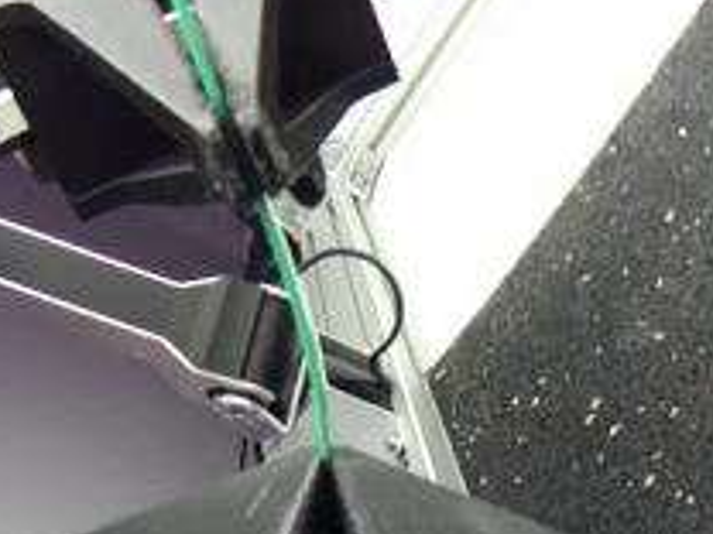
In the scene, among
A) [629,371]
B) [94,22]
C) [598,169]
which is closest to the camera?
[94,22]

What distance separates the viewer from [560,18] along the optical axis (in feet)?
2.023

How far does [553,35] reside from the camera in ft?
2.023

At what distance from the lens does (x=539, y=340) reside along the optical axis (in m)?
0.446

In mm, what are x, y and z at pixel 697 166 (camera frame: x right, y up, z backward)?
(182, 53, -386)

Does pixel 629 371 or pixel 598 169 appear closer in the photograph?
pixel 629 371

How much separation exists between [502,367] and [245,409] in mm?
156

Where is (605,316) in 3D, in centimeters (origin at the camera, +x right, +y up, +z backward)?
(13.4, -2.7, -40.7)

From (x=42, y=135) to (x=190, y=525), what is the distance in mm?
102

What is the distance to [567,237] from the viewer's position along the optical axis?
1.522 feet

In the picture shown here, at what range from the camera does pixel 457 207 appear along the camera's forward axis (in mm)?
639

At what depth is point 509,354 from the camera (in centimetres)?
46.8

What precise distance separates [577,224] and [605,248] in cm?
3.7

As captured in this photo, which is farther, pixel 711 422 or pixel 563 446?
pixel 563 446

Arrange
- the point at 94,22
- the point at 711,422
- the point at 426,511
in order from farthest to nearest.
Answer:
the point at 711,422
the point at 94,22
the point at 426,511

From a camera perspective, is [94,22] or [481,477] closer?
[94,22]

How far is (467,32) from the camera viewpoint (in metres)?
0.778

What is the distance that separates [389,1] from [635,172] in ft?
1.434

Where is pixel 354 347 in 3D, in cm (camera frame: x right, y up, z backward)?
(-0.1, -6.1, -59.0)

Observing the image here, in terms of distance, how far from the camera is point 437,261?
0.632 m

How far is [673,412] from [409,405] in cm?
19.9

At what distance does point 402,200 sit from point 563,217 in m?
0.282

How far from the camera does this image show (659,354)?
14.08 inches
